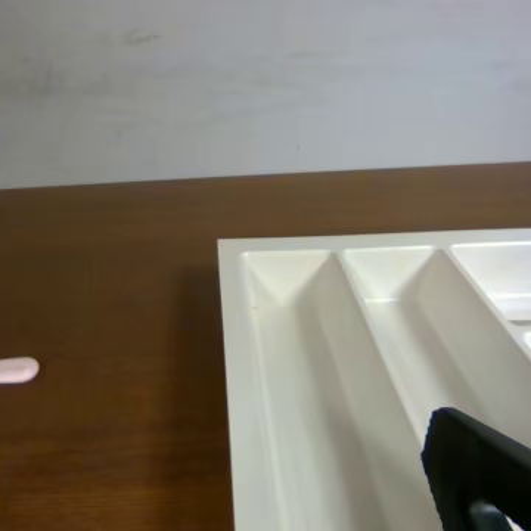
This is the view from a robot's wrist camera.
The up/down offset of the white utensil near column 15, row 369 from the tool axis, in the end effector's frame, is 14.4 centimeters down.
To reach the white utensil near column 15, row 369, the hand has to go left.
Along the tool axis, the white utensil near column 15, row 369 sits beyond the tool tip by 20.3 centimeters.
